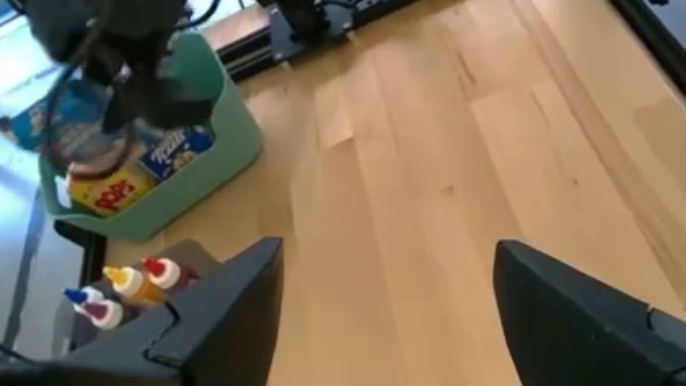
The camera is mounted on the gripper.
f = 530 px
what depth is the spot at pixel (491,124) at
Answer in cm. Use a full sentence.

From the viewpoint of this photo, the spot at pixel (491,124) is 58.4 cm away.

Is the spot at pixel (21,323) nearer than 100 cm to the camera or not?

no

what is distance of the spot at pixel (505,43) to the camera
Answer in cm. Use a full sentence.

The spot at pixel (505,43) lies at roughly 63.3 cm from the camera.

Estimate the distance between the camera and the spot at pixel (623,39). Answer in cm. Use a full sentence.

The spot at pixel (623,39) is at a depth of 57.0 cm.

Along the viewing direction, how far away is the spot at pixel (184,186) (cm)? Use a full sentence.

From where the picture was taken, the spot at pixel (184,186) is about 66.5 cm away.

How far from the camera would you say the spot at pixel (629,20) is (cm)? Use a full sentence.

The camera sees the spot at pixel (629,20) at a depth of 57.9 cm.

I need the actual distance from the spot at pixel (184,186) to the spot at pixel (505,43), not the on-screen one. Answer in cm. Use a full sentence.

Taking depth into account, the spot at pixel (184,186) and the spot at pixel (505,43) are 43.5 cm apart.

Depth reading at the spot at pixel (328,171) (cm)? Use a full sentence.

The spot at pixel (328,171) is at a depth of 64.5 cm.

